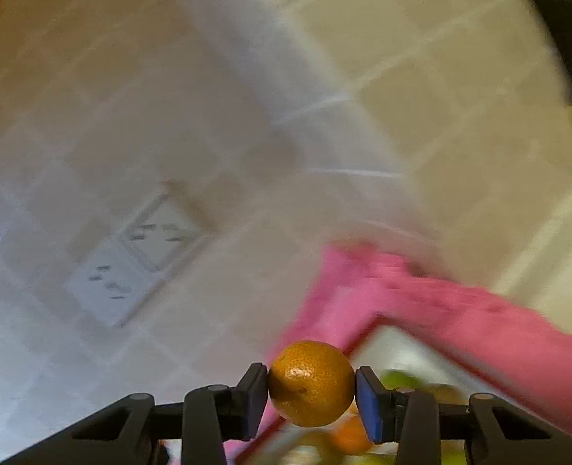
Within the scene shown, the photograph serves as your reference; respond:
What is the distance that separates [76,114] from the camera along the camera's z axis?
1.181ft

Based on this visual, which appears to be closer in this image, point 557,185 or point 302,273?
point 557,185

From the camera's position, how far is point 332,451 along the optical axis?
29.0 cm

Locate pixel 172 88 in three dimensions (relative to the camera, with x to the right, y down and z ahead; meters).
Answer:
(-0.134, -0.173, 0.388)

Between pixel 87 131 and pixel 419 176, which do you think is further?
pixel 87 131

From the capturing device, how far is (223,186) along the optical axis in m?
0.426

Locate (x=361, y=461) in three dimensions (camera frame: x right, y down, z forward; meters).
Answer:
(0.066, 0.202, 0.268)

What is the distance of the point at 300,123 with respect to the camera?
1.110 ft

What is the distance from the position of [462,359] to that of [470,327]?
0.131 ft

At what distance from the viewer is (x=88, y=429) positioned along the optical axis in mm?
67

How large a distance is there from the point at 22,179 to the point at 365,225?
1.378ft

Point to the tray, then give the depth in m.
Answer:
[408, 345], 0.316 m

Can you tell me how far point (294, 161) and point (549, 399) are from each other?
37.6cm

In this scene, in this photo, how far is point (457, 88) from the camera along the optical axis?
0.873 feet

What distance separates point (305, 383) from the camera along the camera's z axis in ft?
0.382

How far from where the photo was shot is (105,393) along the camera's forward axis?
16.51 inches

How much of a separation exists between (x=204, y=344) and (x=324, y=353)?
363 millimetres

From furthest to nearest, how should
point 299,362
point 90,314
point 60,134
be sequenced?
point 90,314, point 60,134, point 299,362
